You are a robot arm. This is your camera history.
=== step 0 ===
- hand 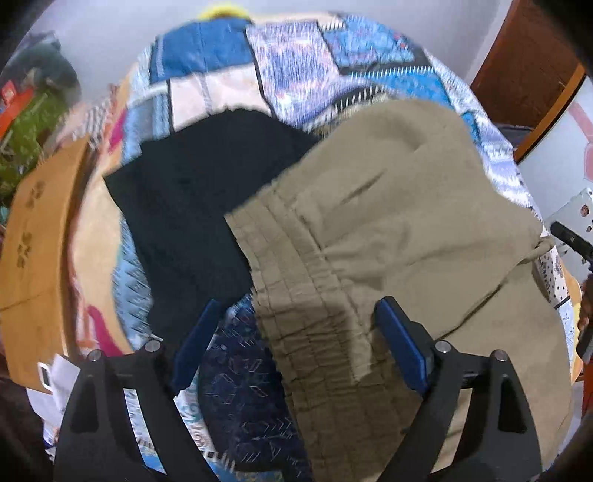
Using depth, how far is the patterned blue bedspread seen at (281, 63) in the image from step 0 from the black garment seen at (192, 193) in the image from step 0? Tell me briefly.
~31.9 cm
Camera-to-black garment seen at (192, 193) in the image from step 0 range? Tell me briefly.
Around 23.9 cm.
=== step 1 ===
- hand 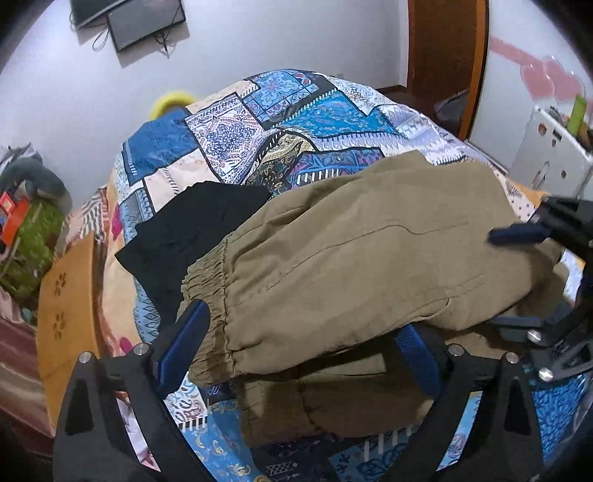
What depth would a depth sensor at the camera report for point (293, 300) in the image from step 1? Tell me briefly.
About 11.8 cm from the camera.
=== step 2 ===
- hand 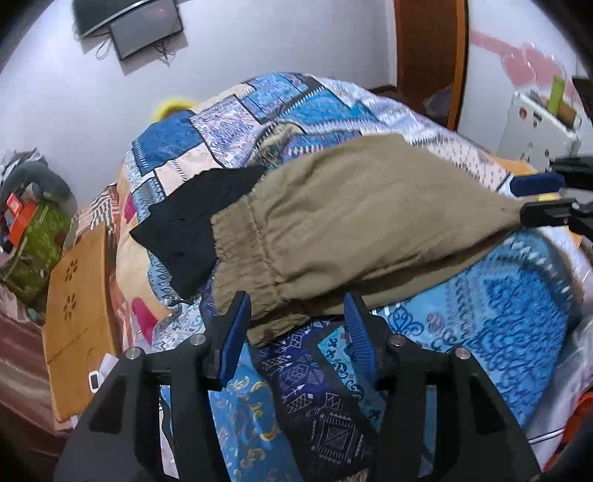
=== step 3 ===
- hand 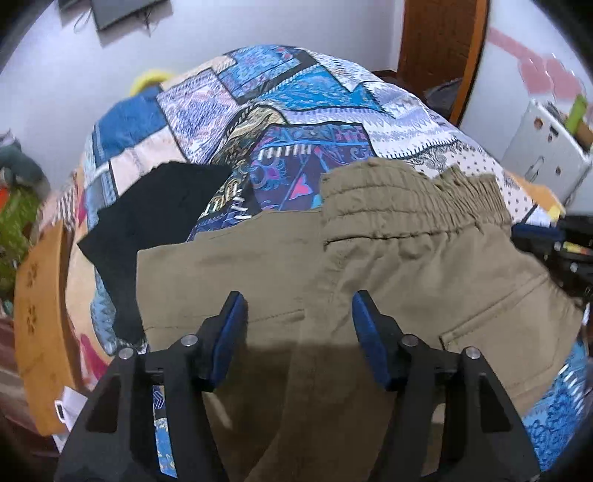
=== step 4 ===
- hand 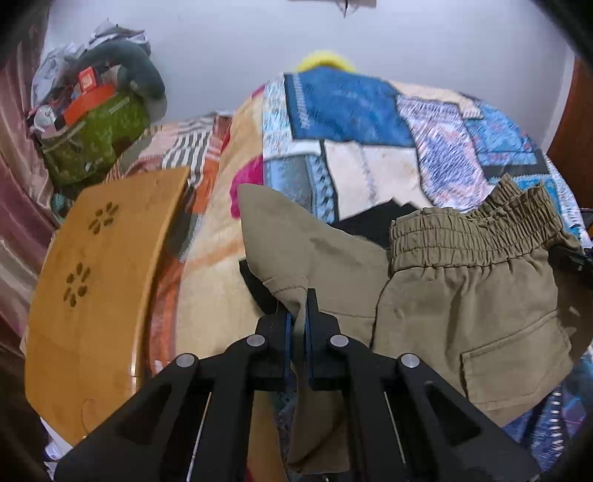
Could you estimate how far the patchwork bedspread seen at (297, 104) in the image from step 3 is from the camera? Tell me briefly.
Depth: 30.9 cm.
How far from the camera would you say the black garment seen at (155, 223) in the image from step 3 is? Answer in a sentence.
I'd estimate 29.7 cm.
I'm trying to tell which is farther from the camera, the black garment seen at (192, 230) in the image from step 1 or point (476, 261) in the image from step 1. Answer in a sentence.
The black garment seen at (192, 230) in the image from step 1 is further away.
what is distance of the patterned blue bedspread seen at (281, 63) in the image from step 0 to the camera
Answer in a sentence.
The depth is 34.4 cm.
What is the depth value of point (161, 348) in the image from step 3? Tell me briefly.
About 10.5 cm.
